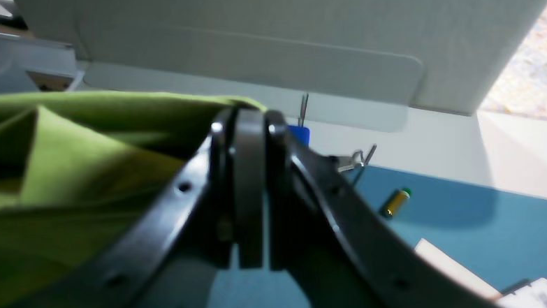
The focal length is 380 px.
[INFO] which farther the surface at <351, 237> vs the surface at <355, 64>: the surface at <355, 64>
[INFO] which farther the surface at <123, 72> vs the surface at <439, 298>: the surface at <123, 72>
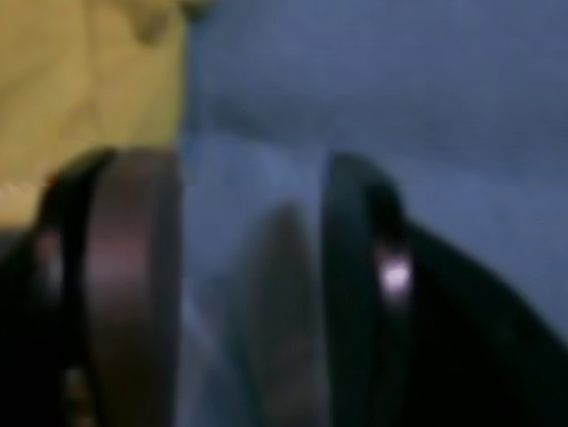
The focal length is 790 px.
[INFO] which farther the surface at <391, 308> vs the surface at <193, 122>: the surface at <193, 122>
